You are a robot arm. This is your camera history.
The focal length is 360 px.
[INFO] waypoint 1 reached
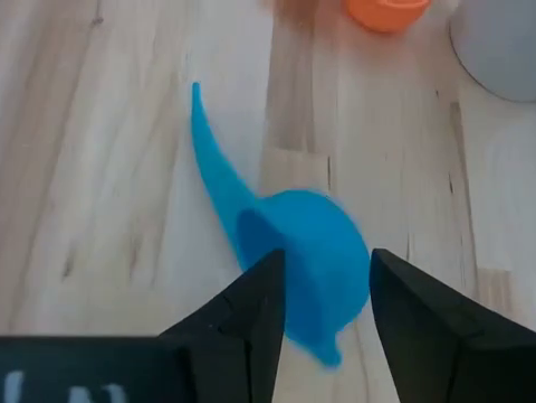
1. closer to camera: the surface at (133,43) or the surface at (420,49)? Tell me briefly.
Should be the surface at (133,43).
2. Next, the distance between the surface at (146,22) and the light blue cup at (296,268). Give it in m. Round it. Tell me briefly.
Estimated: 0.18 m.
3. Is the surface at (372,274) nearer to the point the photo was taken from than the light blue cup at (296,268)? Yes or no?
yes
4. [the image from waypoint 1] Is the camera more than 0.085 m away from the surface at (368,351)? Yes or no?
yes
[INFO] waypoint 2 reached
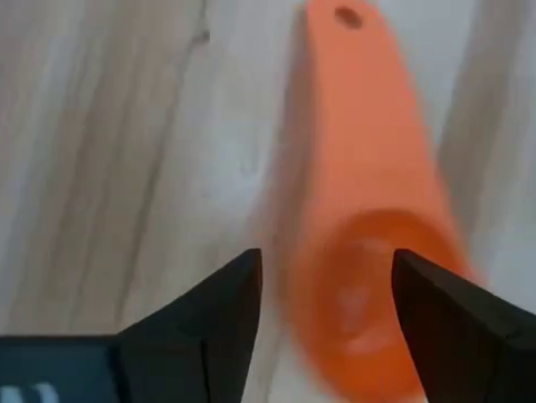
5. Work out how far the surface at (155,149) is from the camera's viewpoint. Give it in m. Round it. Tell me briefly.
It's roughly 0.11 m from the lens.
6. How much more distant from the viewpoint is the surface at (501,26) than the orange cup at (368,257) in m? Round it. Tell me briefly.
That's about 0.04 m.
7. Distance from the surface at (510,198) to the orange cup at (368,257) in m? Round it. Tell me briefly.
Roughly 0.09 m.
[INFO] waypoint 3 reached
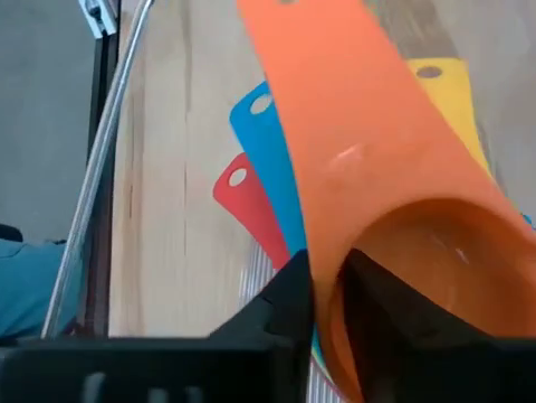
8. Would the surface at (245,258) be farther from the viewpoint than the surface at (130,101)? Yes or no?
no
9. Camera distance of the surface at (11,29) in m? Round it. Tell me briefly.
It's about 1.58 m away.
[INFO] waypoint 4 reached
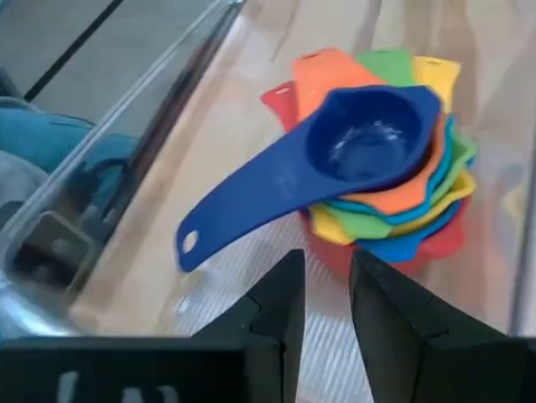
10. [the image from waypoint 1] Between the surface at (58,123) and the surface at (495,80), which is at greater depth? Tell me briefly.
The surface at (495,80) is farther.
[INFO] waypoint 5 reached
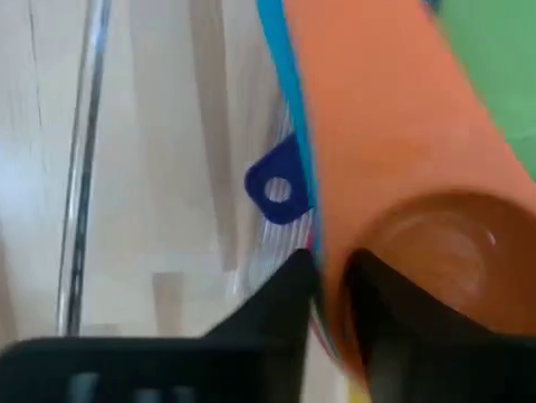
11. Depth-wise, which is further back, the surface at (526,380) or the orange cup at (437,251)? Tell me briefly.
The orange cup at (437,251) sits farther back.
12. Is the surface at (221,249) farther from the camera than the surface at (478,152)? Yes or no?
yes
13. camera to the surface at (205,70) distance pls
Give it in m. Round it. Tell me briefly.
Roughly 0.17 m from the viewpoint.
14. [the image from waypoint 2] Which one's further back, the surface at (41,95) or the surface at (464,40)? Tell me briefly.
The surface at (464,40) is the farther one.
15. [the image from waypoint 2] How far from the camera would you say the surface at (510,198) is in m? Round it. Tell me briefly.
Roughly 0.15 m.
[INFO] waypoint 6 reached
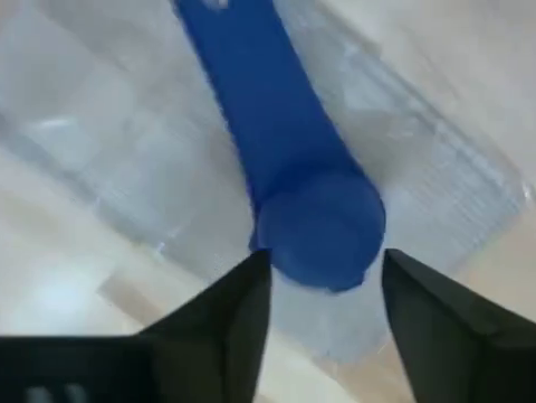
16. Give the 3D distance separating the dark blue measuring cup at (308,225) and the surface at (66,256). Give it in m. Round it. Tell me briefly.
Somewhere around 0.12 m.
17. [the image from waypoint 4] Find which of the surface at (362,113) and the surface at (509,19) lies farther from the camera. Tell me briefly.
The surface at (509,19), by depth.
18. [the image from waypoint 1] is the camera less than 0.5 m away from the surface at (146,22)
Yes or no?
yes
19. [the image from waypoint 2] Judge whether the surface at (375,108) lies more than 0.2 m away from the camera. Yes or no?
no
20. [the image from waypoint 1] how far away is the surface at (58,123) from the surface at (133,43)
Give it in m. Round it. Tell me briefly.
Just about 0.06 m.
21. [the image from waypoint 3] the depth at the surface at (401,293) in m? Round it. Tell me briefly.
Maybe 0.07 m.
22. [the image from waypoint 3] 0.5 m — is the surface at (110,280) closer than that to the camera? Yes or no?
yes
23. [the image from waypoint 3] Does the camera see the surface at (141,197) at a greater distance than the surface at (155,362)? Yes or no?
yes
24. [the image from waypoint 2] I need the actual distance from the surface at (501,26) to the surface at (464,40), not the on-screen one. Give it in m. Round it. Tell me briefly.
Around 0.02 m.
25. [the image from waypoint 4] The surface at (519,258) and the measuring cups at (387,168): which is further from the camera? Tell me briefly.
Farther: the surface at (519,258)
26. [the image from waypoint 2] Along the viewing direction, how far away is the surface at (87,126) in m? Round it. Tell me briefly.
I'd estimate 0.11 m.
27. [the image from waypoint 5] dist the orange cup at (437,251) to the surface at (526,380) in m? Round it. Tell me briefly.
Just about 0.08 m.
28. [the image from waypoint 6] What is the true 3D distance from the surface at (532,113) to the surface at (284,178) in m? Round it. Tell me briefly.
Somewhere around 0.10 m.
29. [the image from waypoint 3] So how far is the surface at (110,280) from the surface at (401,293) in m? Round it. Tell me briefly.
Around 0.20 m, point to point.
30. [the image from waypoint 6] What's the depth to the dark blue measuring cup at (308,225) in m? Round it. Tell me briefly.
0.13 m or so.
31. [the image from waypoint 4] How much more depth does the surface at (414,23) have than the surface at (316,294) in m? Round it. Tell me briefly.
The surface at (414,23) is 0.12 m farther back.
